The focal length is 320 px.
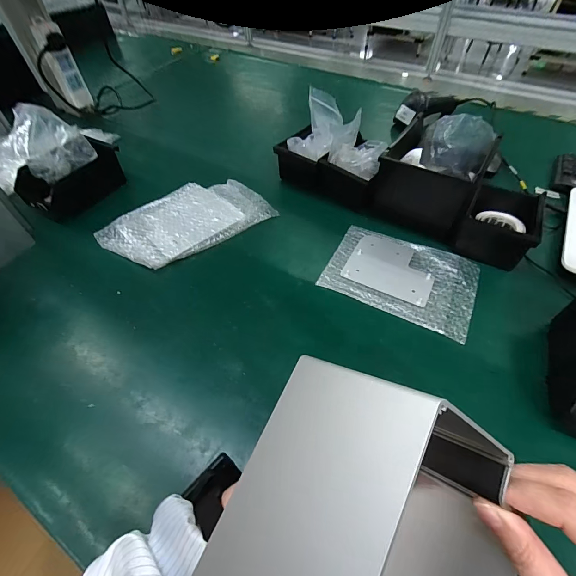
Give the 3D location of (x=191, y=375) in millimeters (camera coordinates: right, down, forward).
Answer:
(-125, 113, 417)

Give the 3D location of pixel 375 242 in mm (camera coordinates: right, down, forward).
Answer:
(151, -80, 556)

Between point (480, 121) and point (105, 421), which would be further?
point (480, 121)

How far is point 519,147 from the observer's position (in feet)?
2.382

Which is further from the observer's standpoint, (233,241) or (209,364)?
(233,241)

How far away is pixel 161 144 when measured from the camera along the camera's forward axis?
0.824 meters

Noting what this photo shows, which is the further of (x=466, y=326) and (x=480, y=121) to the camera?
(x=480, y=121)

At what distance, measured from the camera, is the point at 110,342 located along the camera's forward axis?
447 mm

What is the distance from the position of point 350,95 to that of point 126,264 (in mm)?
899

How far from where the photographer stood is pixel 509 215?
1.649 feet

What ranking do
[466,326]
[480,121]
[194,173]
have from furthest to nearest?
[194,173] > [480,121] > [466,326]

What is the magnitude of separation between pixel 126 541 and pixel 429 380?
34.8 cm

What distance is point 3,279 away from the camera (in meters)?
0.545

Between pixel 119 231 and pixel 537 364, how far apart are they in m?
0.674

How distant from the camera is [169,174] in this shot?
726 mm

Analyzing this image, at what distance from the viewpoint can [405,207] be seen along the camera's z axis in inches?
23.43

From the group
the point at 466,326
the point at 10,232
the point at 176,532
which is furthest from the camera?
the point at 10,232

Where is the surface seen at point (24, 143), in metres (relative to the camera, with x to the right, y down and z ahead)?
(-0.460, -0.253, 0.560)

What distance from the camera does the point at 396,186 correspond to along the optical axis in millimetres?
586

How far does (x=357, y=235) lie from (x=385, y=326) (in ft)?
0.617

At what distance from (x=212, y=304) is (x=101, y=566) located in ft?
1.001

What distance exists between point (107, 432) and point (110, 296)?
0.215 metres

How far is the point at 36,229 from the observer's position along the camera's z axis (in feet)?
2.012
